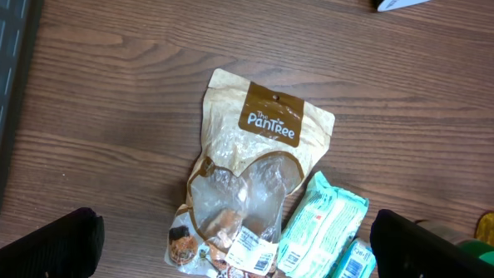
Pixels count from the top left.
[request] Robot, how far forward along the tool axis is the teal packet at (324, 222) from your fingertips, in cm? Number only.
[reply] 15.5
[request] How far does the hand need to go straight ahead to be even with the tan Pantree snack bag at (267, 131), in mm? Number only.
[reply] 185
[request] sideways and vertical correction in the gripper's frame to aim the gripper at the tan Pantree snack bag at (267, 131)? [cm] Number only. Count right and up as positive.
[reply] (+4.1, -5.5)
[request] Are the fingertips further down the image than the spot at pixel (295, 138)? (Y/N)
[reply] Y.
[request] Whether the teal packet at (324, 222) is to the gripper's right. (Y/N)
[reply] Y.
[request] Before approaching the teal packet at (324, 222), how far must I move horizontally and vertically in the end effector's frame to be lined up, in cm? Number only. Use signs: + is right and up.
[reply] (+10.8, -15.5)
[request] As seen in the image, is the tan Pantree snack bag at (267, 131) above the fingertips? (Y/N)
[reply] Y.
